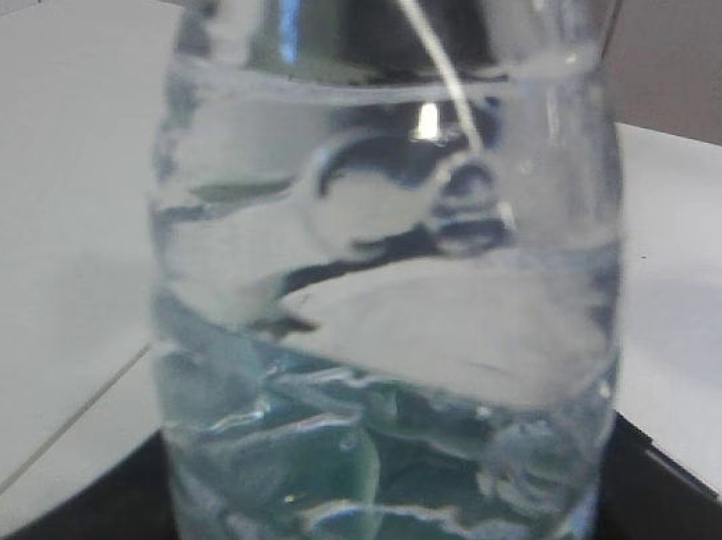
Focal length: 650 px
Which is the closer of the two, pixel (141, 441) or pixel (659, 16)? Tell me briefly.
Answer: Of pixel (141, 441) and pixel (659, 16), the lower depth value goes to pixel (141, 441).
I'm checking: pixel (41, 215) further than 1 m from the camera? Reply YES or NO.
Answer: NO
What's the range from the camera to pixel (3, 238)? Give it in m. A rough figure will do. Tell me briefly.
Answer: Pixel (3, 238) has a depth from the camera of 0.57 m.
For this image, determine the depth of pixel (712, 269). Give it in m. A rough figure will do. Tell me briefly.
Answer: From the lens, pixel (712, 269) is about 0.58 m away.
What's the camera's distance to pixel (105, 470)? Give it in m. A rough figure will do. Tell me briefly.
Answer: Pixel (105, 470) lies at roughly 0.41 m from the camera.
Camera-to-pixel (685, 538) range? Give it in m. A rough figure will do. Tell me briefly.
Answer: In camera coordinates, pixel (685, 538) has a depth of 0.07 m.
Could you work out the distance between pixel (3, 238) and pixel (659, 16)? Give it in m. A rough figure will do. Tell me briefly.
Answer: Measured in 3D, the distance from pixel (3, 238) to pixel (659, 16) is 1.63 m.
